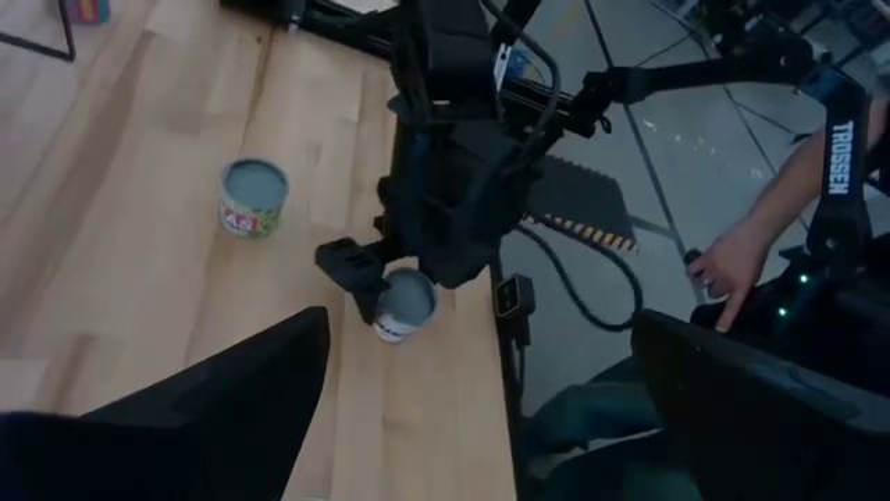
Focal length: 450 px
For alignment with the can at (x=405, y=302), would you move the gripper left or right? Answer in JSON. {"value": "left"}
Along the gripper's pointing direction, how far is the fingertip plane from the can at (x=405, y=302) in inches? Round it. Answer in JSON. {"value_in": 13}
